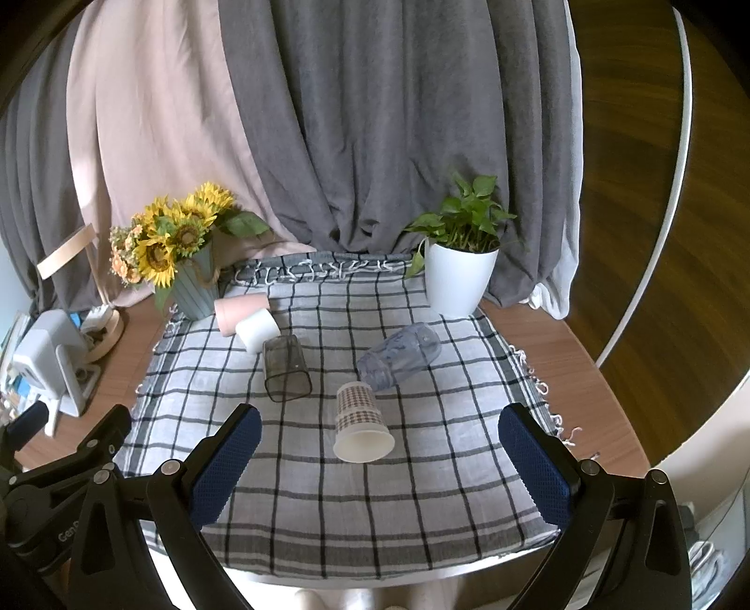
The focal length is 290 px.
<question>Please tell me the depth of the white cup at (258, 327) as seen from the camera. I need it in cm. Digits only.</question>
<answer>46.0</answer>
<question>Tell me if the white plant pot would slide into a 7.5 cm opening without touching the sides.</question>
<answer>No.</answer>
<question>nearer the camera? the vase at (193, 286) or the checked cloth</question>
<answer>checked cloth</answer>
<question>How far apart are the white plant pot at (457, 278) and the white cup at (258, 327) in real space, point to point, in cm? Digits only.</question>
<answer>35.3</answer>
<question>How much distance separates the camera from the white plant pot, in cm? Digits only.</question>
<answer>49.5</answer>
